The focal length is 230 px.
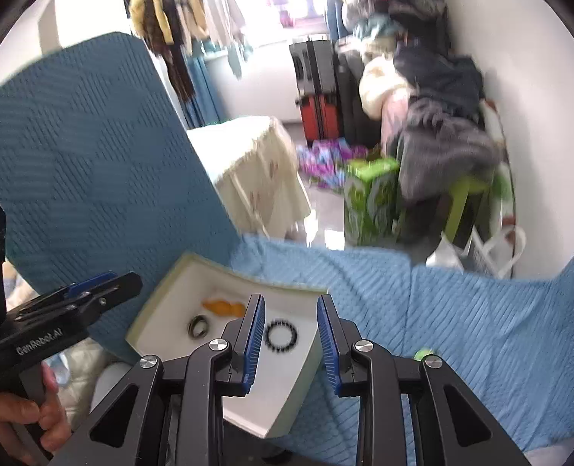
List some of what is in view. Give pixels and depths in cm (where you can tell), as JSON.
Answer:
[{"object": "patterned bangle", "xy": [198, 326]}, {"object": "black coil bracelet", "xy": [282, 336]}, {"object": "blue cover", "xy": [480, 322], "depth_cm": 26.1}, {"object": "box", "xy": [159, 314], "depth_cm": 30.8}, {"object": "orange gourd charm", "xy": [223, 307], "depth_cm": 37.0}]

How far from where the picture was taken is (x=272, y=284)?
28.1cm

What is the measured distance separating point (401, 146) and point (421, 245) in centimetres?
43.7

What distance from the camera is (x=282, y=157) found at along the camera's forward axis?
753 mm

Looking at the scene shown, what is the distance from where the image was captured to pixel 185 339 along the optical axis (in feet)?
1.142

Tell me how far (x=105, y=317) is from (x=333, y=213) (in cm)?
104.4

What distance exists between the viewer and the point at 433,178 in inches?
21.15

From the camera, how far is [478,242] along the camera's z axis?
501mm

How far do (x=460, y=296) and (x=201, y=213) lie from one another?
478 millimetres

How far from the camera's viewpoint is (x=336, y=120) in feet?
4.549

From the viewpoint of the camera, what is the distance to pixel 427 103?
0.585 metres

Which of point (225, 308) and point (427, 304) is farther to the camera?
point (225, 308)

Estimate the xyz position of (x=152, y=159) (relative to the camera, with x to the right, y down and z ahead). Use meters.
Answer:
(-0.205, -0.115, 0.303)

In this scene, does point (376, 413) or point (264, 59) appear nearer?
point (376, 413)

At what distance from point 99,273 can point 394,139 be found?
2.979 ft

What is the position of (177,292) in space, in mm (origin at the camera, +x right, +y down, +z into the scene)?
(-178, 94, 339)

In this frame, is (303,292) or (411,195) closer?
(303,292)

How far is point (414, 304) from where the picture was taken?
31.4cm
